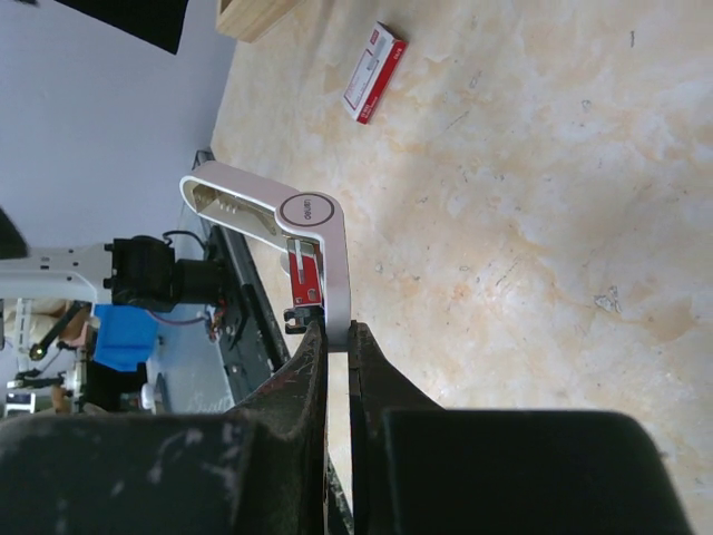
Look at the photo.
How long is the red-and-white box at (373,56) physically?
approximately 6.9 centimeters
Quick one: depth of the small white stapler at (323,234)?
approximately 15.6 centimeters
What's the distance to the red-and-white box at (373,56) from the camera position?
approximately 33.7 centimeters
